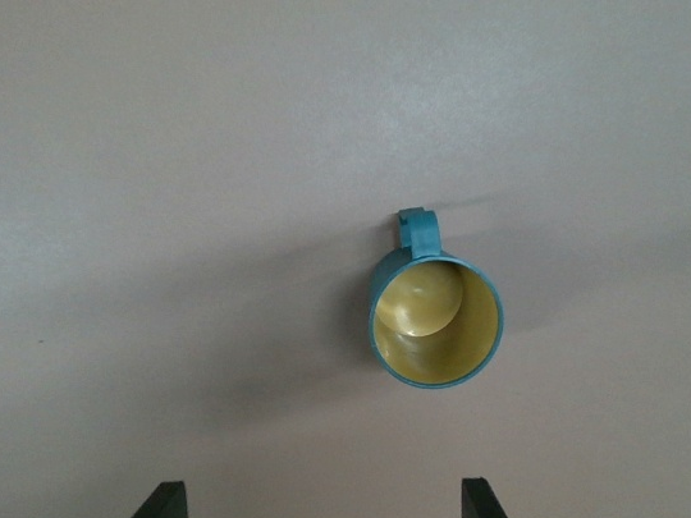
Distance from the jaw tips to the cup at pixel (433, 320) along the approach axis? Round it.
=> The cup at pixel (433, 320) is 0.23m ahead.
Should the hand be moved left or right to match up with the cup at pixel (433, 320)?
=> That's right.
